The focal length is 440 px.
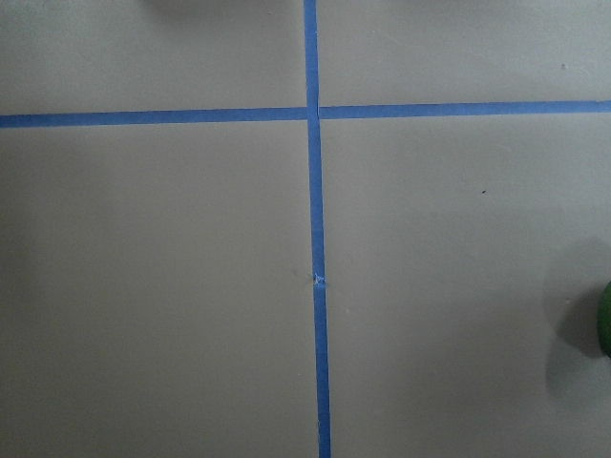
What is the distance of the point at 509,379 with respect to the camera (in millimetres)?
366

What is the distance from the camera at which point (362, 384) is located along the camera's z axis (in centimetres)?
36.1

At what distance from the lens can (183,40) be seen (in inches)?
13.58

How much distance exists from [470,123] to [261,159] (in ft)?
0.558

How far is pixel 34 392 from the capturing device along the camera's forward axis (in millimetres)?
350

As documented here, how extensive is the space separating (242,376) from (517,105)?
0.311 meters

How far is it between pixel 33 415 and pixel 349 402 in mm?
252

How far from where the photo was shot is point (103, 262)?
0.349m

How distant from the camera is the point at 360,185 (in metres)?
0.355

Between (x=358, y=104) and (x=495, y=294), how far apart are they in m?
0.190

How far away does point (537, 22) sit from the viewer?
0.356 meters

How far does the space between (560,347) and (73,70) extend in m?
0.450

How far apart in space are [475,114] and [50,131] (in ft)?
1.101

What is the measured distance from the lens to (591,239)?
0.364 meters

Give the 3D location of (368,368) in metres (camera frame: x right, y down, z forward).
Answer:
(0.051, 0.112, 0.361)

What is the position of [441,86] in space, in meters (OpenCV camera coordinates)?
(0.108, -0.116, 0.355)

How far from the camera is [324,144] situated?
1.157 ft

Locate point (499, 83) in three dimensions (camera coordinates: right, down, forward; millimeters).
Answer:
(156, -119, 357)
